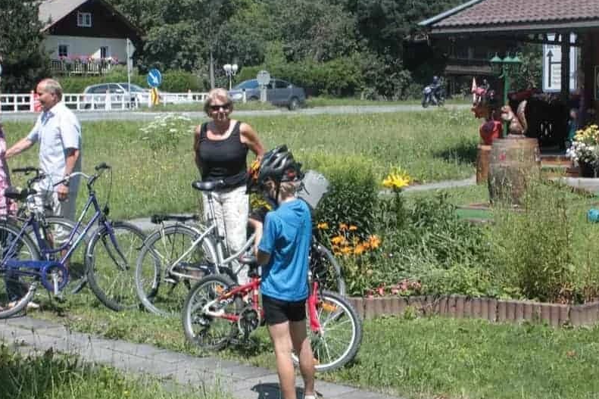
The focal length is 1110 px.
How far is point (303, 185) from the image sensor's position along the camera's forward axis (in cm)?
823

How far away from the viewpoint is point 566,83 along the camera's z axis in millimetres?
27139

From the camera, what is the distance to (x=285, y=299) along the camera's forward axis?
6.18 metres

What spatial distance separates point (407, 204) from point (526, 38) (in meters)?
15.4

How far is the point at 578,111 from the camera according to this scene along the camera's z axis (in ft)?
78.6

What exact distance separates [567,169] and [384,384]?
16452mm

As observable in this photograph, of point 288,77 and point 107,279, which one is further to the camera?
point 288,77

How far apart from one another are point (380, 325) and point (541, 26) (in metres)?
15.4

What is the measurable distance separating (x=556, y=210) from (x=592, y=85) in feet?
50.4

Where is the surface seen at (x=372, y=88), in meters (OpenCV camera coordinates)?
(4.90, -7.45, 74.67)

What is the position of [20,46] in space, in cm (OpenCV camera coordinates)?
(-1445, -793, 5759)

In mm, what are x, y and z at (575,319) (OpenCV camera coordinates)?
(2127, 929, 8515)

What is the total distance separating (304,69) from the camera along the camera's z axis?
2895 inches

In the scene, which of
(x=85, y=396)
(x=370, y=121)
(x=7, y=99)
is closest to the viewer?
(x=85, y=396)

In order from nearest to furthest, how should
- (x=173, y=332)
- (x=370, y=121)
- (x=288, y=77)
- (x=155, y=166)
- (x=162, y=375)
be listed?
(x=162, y=375) → (x=173, y=332) → (x=155, y=166) → (x=370, y=121) → (x=288, y=77)

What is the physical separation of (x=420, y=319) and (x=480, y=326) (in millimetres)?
576

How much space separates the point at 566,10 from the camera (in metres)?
23.2

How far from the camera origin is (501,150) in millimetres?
14652

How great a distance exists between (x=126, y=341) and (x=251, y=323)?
1124 mm

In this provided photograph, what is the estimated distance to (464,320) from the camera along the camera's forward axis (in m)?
8.82

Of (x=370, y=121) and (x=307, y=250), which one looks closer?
(x=307, y=250)

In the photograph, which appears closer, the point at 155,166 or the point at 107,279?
the point at 107,279

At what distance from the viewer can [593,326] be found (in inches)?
332
